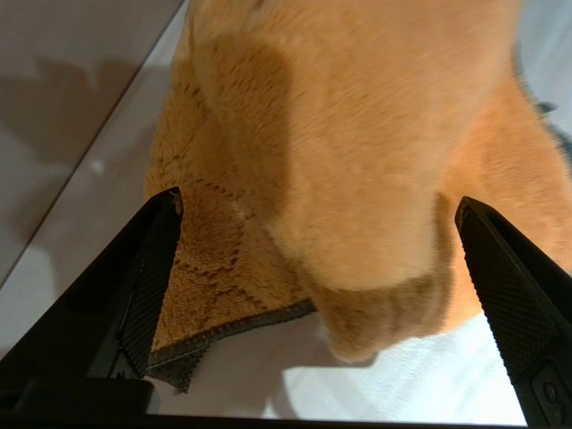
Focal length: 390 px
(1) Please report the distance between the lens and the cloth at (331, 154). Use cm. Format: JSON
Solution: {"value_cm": 9.9}
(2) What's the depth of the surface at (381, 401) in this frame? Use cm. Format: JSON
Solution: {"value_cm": 16.1}
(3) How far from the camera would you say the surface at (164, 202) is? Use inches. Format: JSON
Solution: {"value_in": 4.0}
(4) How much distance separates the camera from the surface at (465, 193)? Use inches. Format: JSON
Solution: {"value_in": 5.2}
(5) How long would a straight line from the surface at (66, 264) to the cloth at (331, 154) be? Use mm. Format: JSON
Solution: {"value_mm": 122}
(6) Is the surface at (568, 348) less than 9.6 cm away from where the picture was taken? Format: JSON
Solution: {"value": true}
